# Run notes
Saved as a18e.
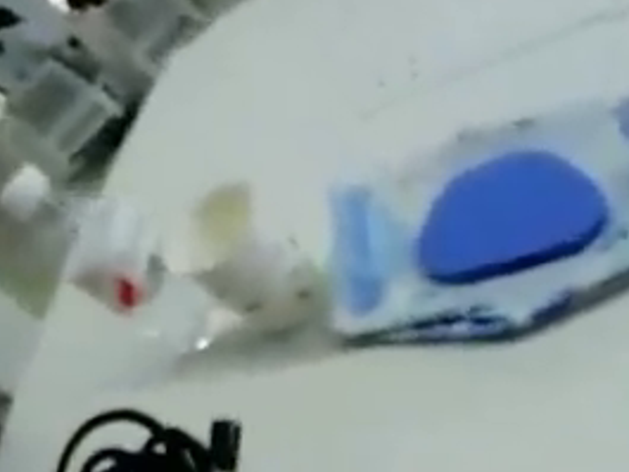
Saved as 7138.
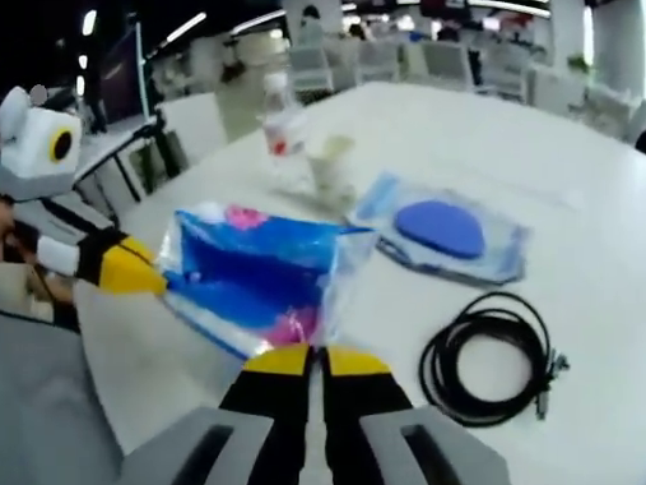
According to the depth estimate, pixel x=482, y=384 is 166 millimetres from the camera.
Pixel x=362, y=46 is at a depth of 2278 millimetres.
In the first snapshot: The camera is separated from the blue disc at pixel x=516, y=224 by 250 millimetres.
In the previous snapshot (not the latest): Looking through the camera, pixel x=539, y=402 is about 199 millimetres away.
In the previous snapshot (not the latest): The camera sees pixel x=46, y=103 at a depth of 2592 millimetres.
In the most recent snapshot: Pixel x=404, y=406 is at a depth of 62 millimetres.
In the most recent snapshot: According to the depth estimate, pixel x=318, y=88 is 2650 millimetres from the camera.
